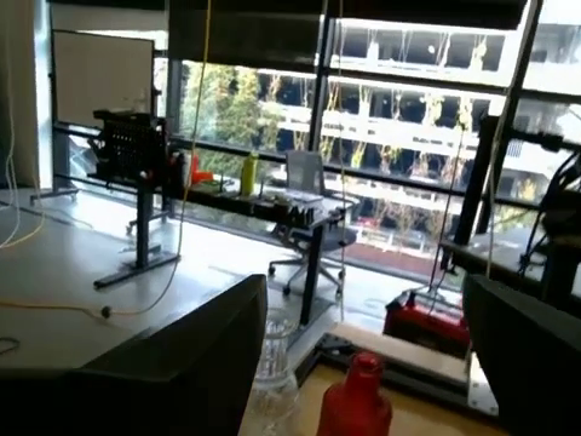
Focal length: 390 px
Compare the point at (426,254) with the red vase @ (354,394): which one is closer to the camera? Return JSON.
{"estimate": "red vase @ (354,394)"}
Compare the point at (98,327) with the point at (345,277): which one is closer to the camera? Return JSON.
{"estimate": "point at (98,327)"}
Compare the point at (458,235) with the point at (78,276): which one is closer to the camera? Return JSON.
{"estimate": "point at (458,235)"}
Compare the point at (130,311) with the point at (29,269): which one is closer to the camera? Return JSON.
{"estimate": "point at (130,311)"}
